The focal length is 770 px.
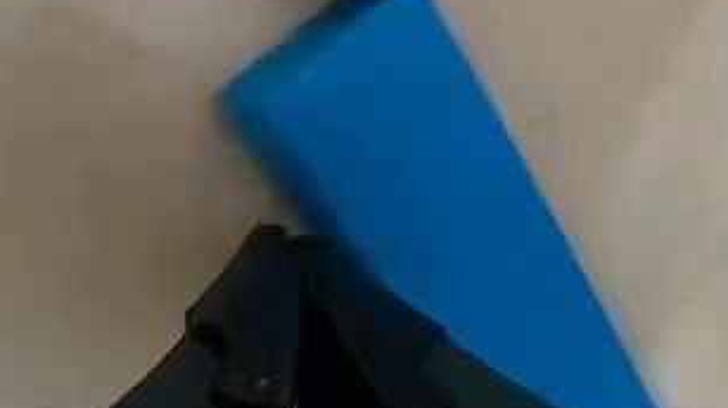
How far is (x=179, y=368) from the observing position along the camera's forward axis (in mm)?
67

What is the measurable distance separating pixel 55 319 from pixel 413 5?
0.207ft

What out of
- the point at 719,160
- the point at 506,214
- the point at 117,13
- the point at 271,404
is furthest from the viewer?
the point at 719,160

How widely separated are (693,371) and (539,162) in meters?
0.057

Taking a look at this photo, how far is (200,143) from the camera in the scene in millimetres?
101

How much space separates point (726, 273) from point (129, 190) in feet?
0.368

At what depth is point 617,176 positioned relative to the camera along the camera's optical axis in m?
0.137

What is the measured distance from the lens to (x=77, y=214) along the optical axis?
96 mm

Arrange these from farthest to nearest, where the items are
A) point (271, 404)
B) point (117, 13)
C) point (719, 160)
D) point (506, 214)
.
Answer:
point (719, 160) → point (506, 214) → point (117, 13) → point (271, 404)

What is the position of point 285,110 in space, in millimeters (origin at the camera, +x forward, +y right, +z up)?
(95, -10, 12)

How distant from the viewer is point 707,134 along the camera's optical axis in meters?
0.144

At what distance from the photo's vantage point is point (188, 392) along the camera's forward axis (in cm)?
6.2

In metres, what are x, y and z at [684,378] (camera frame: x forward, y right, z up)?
(0.157, 0.058, -0.032)

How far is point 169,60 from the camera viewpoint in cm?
9.7

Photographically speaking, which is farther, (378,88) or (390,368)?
(378,88)

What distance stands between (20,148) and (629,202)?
0.100 meters

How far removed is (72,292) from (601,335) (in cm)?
8.1

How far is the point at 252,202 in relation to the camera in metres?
0.107

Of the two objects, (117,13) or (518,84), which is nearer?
(117,13)

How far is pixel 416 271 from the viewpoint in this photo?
110 mm

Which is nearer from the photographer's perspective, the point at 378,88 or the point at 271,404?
the point at 271,404

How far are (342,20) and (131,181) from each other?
0.035 m

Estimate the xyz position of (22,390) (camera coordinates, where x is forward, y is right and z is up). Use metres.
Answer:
(0.099, -0.046, -0.025)
